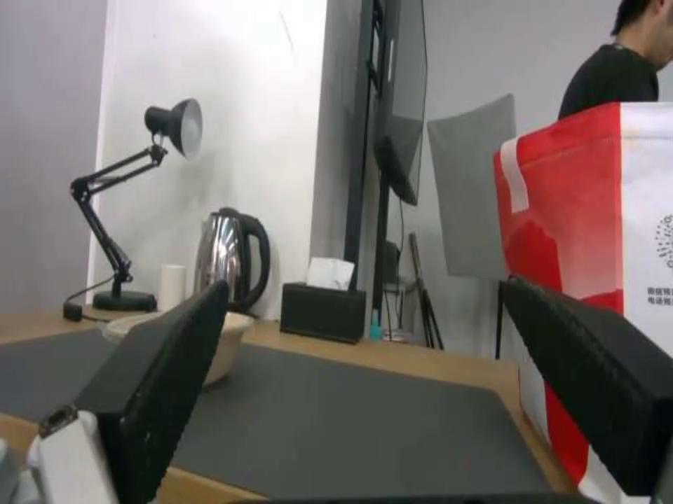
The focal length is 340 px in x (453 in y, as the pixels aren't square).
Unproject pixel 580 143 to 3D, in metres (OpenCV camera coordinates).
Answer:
(0.222, -0.075, 0.309)

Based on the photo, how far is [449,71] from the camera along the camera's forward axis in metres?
2.993

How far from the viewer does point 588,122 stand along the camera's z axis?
30.5 cm

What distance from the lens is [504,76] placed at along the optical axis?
9.275 feet

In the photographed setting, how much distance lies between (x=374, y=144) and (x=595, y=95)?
0.675 metres

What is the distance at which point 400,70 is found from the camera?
3.013 feet

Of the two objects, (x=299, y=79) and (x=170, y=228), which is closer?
(x=299, y=79)

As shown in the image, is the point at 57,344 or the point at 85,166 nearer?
the point at 57,344

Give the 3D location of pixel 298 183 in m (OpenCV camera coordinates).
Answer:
(-0.112, -0.150, 0.973)

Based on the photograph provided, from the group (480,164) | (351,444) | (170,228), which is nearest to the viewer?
(351,444)

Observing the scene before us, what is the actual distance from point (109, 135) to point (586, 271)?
1.384 meters

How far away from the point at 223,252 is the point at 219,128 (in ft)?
1.114

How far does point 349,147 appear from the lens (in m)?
1.206

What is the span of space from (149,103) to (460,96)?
256.5 centimetres

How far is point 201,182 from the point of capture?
1.069 metres

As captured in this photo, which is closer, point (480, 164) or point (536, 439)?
point (536, 439)

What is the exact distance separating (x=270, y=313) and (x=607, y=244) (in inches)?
32.94

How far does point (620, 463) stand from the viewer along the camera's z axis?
3.30 inches

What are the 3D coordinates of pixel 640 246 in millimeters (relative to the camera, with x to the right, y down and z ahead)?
(243, -4, 272)

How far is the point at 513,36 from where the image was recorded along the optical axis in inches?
110.82

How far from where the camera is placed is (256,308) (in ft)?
3.292

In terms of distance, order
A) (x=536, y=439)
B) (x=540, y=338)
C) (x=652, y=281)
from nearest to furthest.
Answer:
(x=540, y=338) < (x=652, y=281) < (x=536, y=439)

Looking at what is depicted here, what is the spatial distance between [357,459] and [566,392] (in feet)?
0.869
